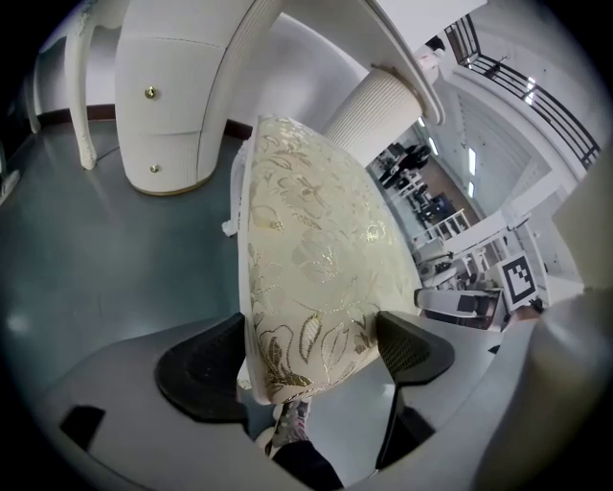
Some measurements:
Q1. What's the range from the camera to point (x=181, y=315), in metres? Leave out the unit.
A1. 0.271

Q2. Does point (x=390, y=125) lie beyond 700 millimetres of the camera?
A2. no

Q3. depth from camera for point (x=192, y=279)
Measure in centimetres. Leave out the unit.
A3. 32.7

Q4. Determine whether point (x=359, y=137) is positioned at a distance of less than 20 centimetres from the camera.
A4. no

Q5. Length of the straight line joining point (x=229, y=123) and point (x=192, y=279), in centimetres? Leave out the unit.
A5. 84.3

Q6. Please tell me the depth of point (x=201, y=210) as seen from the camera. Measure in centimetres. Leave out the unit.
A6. 42.5

